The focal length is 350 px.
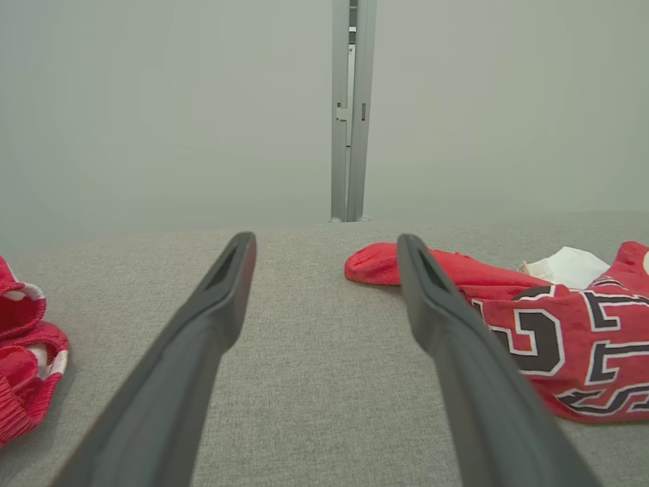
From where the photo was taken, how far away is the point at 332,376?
267mm

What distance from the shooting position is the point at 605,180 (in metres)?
0.891

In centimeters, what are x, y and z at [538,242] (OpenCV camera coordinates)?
(27.7, -0.2, 46.2)

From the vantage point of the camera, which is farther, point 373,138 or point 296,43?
point 373,138

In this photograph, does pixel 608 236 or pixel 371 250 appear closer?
pixel 371 250

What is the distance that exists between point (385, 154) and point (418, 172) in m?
0.092

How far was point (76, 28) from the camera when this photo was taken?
58.9 centimetres

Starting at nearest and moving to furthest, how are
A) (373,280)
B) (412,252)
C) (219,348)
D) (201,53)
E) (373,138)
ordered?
(219,348)
(412,252)
(373,280)
(201,53)
(373,138)

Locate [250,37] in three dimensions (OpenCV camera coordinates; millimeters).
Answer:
(-140, -391, 638)

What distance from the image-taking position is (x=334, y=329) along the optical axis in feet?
1.009

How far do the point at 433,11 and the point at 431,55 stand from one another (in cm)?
8.0

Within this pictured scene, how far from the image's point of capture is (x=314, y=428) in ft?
0.769

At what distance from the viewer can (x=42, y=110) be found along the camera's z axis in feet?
2.112

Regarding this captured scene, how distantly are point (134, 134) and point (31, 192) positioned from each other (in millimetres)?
270

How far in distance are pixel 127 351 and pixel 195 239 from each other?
0.207 m

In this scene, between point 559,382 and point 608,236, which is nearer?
point 559,382

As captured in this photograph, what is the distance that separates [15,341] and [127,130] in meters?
0.558

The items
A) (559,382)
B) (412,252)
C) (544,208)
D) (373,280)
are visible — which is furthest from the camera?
(544,208)

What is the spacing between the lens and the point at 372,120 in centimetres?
74.4

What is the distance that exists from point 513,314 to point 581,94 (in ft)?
2.630

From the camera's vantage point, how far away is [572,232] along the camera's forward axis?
49.3 cm

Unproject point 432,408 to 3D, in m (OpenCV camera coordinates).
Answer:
(0.073, 0.113, 0.247)

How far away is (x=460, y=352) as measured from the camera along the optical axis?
0.249 feet
